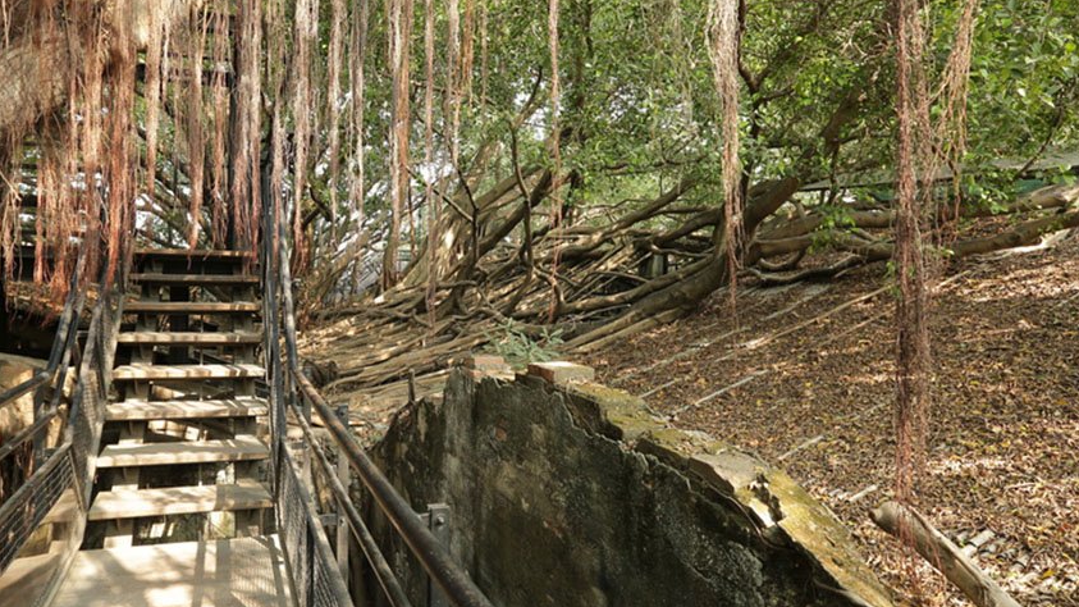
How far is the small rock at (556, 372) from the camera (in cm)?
439.8
